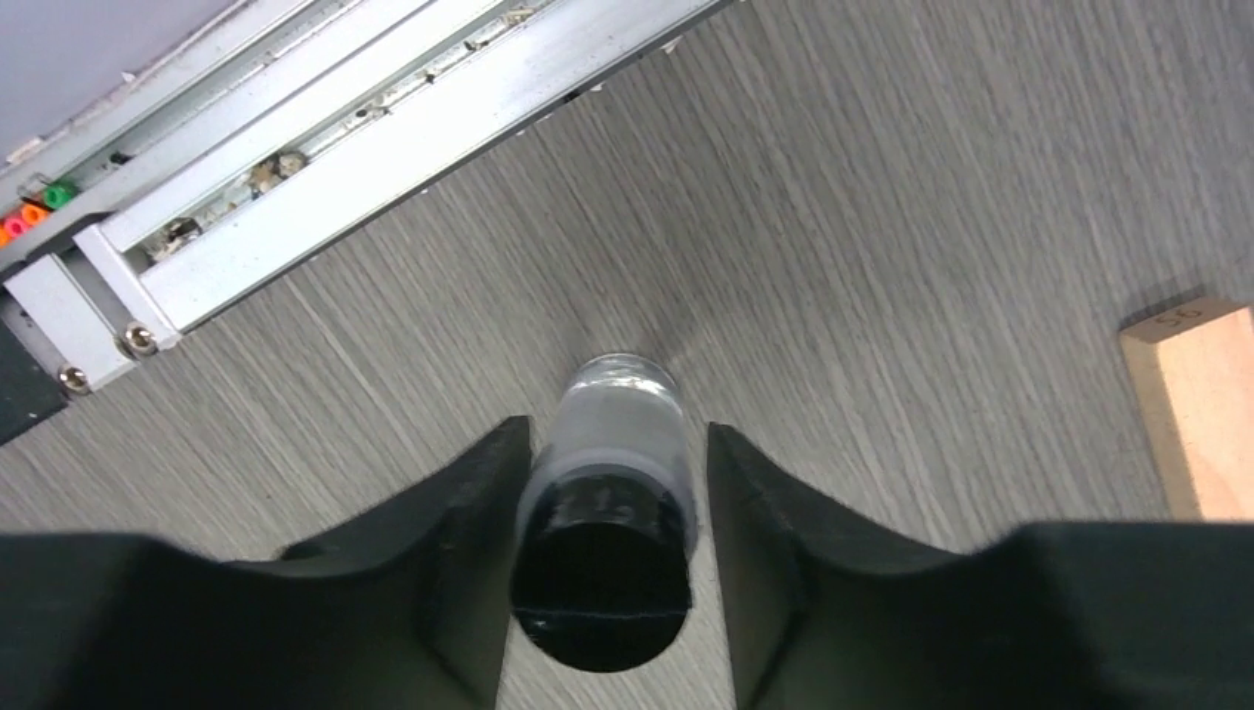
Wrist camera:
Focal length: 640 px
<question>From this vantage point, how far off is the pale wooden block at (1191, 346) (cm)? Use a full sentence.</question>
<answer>From the viewpoint of this photo, the pale wooden block at (1191, 346) is 16.6 cm away.</answer>
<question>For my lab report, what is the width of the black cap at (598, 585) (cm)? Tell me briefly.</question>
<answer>The black cap at (598, 585) measures 2.8 cm across.</answer>
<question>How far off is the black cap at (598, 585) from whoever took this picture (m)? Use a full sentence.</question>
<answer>The camera sees the black cap at (598, 585) at a depth of 0.101 m.</answer>
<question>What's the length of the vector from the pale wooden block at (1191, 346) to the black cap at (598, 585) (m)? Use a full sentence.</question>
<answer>The distance separating the pale wooden block at (1191, 346) and the black cap at (598, 585) is roughly 0.170 m.</answer>
